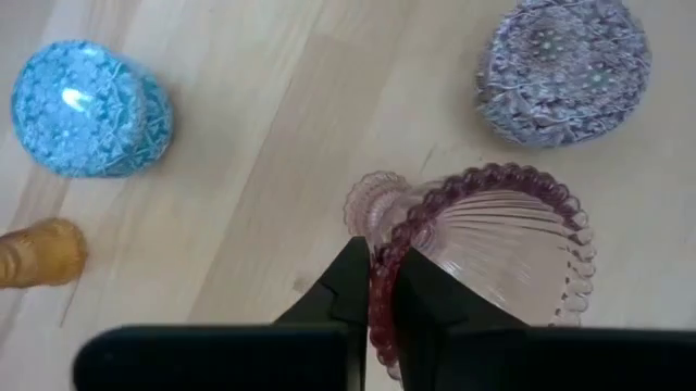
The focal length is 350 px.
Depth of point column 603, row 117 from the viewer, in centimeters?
approximately 13.2 centimeters
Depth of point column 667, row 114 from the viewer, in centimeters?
approximately 16.5 centimeters
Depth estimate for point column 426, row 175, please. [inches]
approximately 6.9 inches
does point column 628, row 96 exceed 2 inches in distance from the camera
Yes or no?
yes
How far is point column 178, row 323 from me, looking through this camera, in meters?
approximately 0.193 meters
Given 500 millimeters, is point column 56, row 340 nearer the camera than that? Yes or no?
yes
